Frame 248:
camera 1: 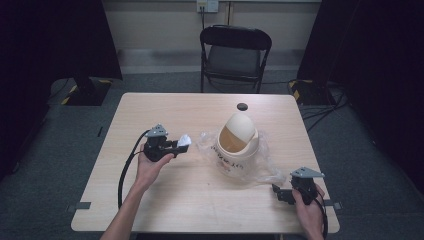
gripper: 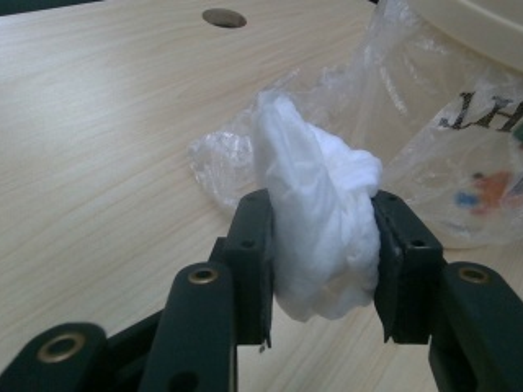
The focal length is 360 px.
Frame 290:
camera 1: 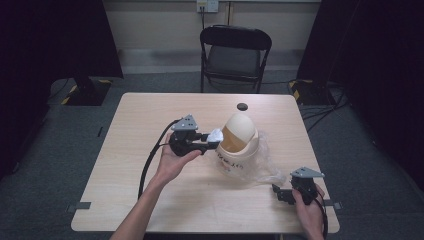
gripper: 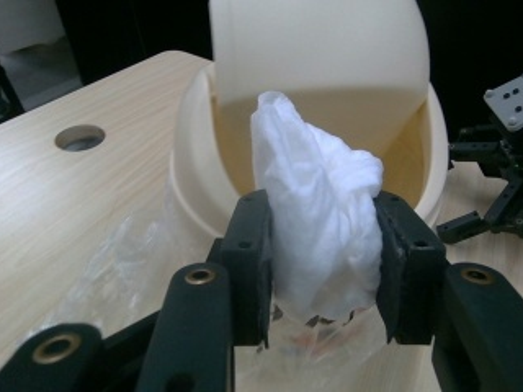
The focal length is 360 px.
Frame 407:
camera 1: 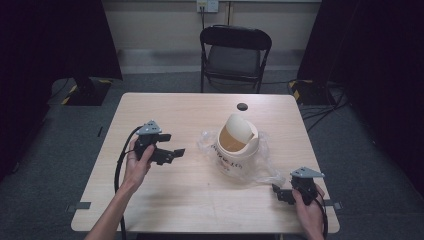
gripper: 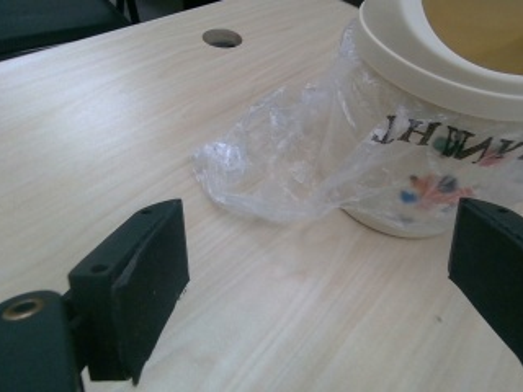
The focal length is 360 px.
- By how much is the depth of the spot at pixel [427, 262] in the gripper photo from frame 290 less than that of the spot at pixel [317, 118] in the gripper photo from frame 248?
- 7 inches
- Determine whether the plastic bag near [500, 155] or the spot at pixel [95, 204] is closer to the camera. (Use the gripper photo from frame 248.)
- the plastic bag near [500, 155]
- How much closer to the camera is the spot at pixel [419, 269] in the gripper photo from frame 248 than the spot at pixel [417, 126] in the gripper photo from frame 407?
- 4 inches
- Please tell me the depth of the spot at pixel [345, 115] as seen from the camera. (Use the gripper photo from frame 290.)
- 6 inches
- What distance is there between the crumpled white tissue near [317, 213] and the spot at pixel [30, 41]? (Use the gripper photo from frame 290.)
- 84 inches
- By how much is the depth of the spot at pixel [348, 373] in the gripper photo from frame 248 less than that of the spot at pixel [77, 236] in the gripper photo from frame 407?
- 3 inches
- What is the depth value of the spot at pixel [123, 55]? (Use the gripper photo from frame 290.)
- 50 inches
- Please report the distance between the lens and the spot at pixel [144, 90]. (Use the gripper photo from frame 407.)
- 14 inches
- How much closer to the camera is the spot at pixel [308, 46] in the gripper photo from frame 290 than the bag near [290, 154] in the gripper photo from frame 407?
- 6 inches
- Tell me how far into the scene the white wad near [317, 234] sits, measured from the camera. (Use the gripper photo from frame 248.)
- 3 inches
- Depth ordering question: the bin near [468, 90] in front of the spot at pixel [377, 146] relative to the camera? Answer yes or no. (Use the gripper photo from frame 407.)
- yes
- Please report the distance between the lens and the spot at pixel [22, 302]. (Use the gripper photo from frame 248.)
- 7 inches
